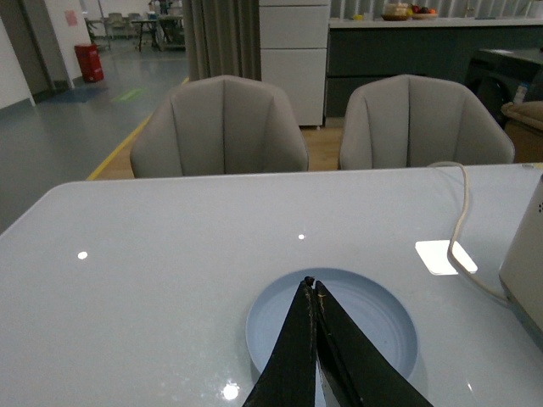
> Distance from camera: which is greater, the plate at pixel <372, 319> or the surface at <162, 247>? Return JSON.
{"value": "surface at <162, 247>"}
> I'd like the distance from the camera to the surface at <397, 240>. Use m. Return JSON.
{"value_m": 0.585}
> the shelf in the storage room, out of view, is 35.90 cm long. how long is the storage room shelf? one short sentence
the storage room shelf is 35.90 cm long.
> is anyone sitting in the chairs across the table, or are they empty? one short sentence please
both chairs are empty.
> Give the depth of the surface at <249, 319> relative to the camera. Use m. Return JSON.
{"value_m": 0.418}
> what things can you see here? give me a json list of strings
["white table", "light blue plate", "grey chairs", "white cable", "dark gripper", "curtain", "counter", "red box on the floor"]
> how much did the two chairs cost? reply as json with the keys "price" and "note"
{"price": null, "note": "can't tell the price from a photo"}
